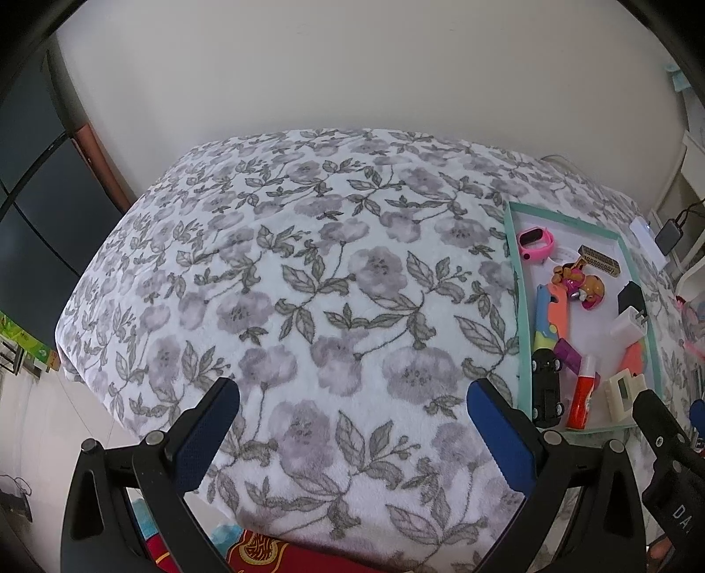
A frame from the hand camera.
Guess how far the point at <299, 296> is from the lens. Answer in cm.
The distance between the lens and the point at <299, 296> is 30.4cm.
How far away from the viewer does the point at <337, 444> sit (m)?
The estimated depth of the point at <337, 444> from the camera is 0.217m.
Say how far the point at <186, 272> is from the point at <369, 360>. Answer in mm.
Straight-line distance, the point at <186, 272> to the point at <369, 360>: 298mm.
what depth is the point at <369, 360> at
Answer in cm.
In this image, the depth of the point at <369, 360> is roughly 25.6cm.
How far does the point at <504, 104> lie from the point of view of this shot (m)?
Relative to the camera, the point at <504, 104> sits at a depth of 0.374m.
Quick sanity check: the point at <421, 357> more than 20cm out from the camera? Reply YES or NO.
YES
